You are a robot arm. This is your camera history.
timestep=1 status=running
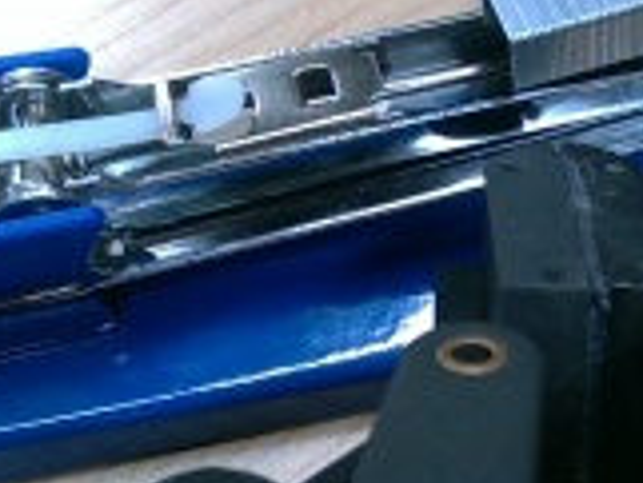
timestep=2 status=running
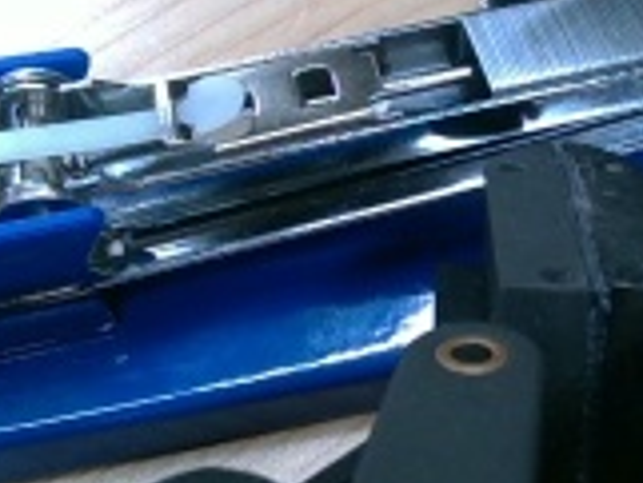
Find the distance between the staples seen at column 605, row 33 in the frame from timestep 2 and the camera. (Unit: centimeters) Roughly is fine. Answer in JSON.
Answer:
{"estimate_cm": 10}
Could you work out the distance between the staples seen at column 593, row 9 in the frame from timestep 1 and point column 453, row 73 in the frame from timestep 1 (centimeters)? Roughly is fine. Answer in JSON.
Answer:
{"estimate_cm": 2}
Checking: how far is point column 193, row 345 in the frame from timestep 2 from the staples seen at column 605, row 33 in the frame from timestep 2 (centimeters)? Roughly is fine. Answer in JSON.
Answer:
{"estimate_cm": 6}
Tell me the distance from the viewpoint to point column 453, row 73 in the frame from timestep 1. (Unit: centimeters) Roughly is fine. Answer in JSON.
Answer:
{"estimate_cm": 10}
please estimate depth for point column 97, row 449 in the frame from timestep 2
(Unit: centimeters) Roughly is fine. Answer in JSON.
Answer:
{"estimate_cm": 11}
